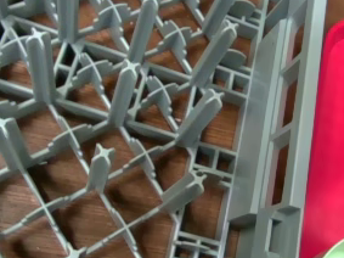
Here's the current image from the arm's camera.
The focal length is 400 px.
Input: Which is further into the scene, the point at (311,38) or the point at (141,167)?
Output: point at (141,167)
Input: What's the distance from my viewpoint to the point at (16,152)? I need it in inches. Roughly is fine. Leave out the unit.
Output: 9
Input: Which one is less deep in the scene, the point at (211,209) or the point at (340,26)?
Output: point at (211,209)
Input: Give me the depth of the point at (18,194). I need it in inches. Roughly is fine. Leave out the unit.
Output: 11
Input: What's the depth of the point at (281,178) in this frame? I need it in inches. Roughly is fine. Leave out the unit.
Output: 11
